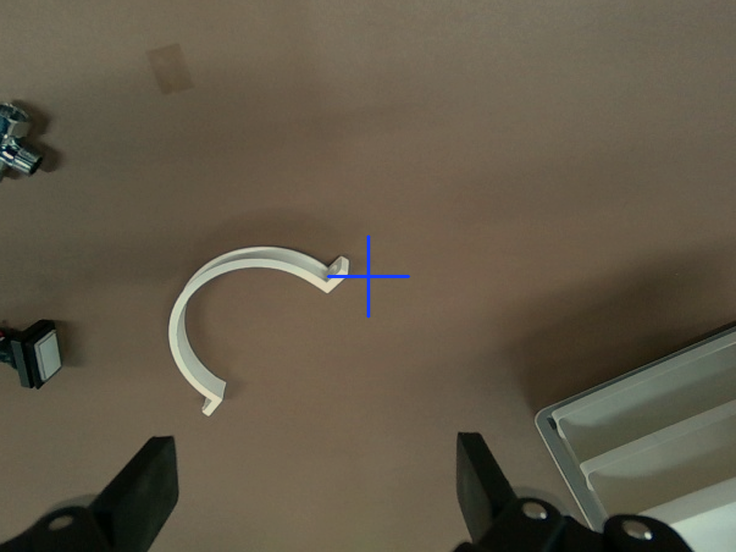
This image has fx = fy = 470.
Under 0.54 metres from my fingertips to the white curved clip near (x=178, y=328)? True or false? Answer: True
